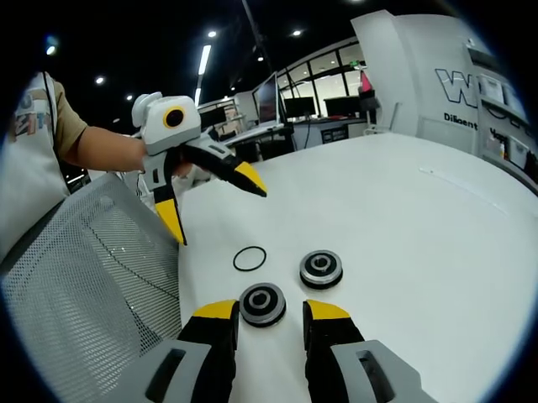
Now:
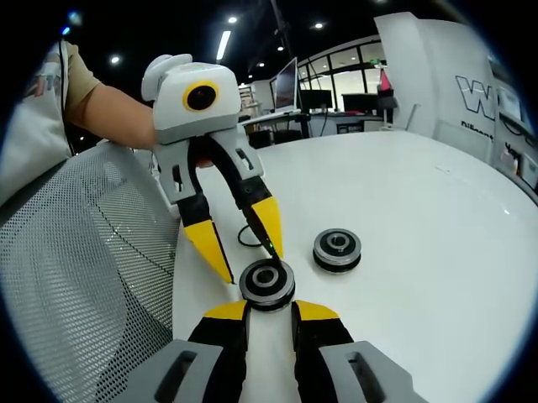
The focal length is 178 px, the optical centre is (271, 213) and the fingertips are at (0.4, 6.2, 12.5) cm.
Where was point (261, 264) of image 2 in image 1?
[255, 289]
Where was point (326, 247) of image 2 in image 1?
[310, 269]
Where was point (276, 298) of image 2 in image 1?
[271, 316]
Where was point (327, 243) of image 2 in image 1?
[311, 266]
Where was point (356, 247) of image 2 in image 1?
[338, 265]
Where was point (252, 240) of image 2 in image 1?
[246, 264]
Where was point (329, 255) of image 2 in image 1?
[313, 276]
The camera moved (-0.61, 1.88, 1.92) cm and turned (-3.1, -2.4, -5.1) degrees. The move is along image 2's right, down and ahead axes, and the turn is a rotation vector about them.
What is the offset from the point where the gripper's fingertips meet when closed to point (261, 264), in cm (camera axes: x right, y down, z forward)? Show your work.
In image 1: (255, 289)
Lens distortion: too large to triangulate
Depth ≈ 13.6 cm
Right of the camera ≈ -0.7 cm
Down from the camera ≈ 4.1 cm
From the fingertips = (right, down, depth) - fingertips = (-0.7, 4.1, 13.6) - (0.4, 6.2, 12.5) = (-1.1, -2.1, 1.1) cm
Is that point where the fingertips would close? no
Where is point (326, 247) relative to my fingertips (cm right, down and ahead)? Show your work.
In image 1: (310, 269)
Lens distortion: too large to triangulate
Depth ≈ 14.2 cm
Right of the camera ≈ 4.6 cm
Down from the camera ≈ 2.9 cm
From the fingertips = (right, down, depth) - fingertips = (4.6, 2.9, 14.2) - (0.4, 6.2, 12.5) = (4.2, -3.3, 1.7) cm
Is that point where the fingertips would close? no
